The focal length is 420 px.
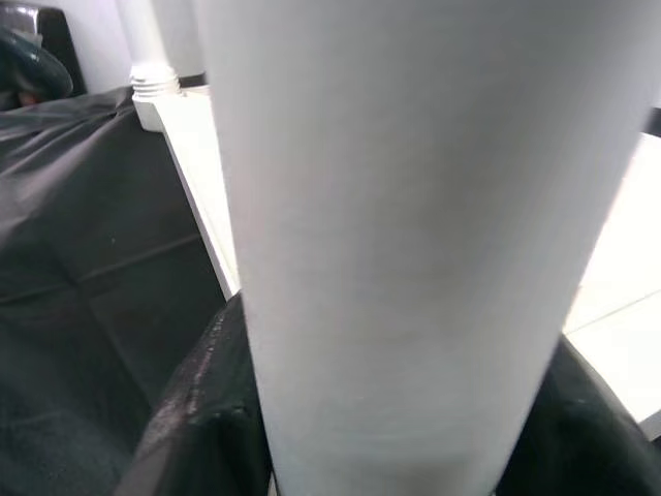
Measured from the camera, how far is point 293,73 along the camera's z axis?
0.04m

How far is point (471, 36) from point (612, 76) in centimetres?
1.6

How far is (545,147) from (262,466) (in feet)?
0.18

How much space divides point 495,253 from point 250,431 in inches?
1.56

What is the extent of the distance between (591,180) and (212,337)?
0.06 metres

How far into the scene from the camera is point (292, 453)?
61mm

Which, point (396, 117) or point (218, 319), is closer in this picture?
point (396, 117)

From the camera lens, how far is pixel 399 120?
45 millimetres

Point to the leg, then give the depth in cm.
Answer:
(413, 207), 4.8 cm

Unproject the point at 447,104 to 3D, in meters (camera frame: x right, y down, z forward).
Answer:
(0.012, -0.014, 0.044)

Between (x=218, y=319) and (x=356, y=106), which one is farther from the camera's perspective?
(x=218, y=319)

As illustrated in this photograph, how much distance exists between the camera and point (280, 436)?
6.1 centimetres

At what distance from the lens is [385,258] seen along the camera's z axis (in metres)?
0.05

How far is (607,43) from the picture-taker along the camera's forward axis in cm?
4.1

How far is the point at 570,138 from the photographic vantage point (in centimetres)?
4.5

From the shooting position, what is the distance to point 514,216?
4.8cm

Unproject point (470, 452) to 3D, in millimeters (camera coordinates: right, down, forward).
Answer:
(19, 29, 56)
